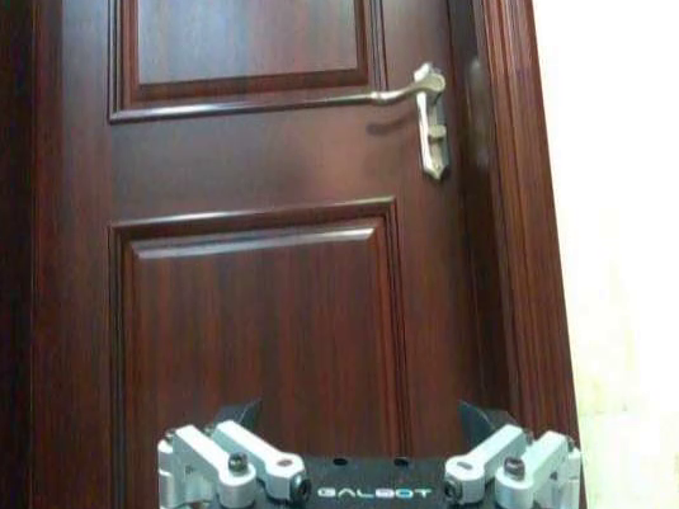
Could you figure out which of point column 529, row 349 and point column 126, row 215 is farther away? Tell me briefly. Answer: Point column 126, row 215 is the farther one.
distance camera point column 126, row 83
Answer in inches. Tell me briefly. Answer: Roughly 26.6 inches.
Camera-to-point column 628, row 98 range? Answer in inches. Tell me briefly. Answer: Roughly 22.9 inches from the viewpoint.
distance from camera to point column 206, row 207? Answer in inches. Tell me briefly. Answer: About 25.9 inches from the camera.
Depth reading at point column 194, row 401? Answer in inches. Tell me briefly. Answer: Close to 24.7 inches.
Estimate the distance from the camera to point column 83, row 158. Answer in inches. Tell me briefly. Answer: I'd say 25.8 inches.
